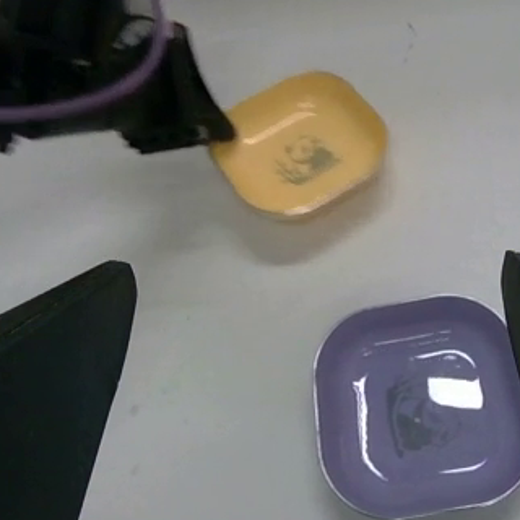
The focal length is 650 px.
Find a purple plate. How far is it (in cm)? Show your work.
Position in the image: (421, 418)
Edge pixels: (400, 305), (438, 513)
Size in the image = √((438 − 400)² + (513 − 305)²) = 211 px
Real size ≈ 13.9 cm
Depth = focal length × real size ÷ size in the image = 650 × 13.9 ÷ 211 = 42.8 cm
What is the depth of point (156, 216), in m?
0.609
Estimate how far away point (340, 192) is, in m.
0.535
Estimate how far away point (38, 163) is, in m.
0.693
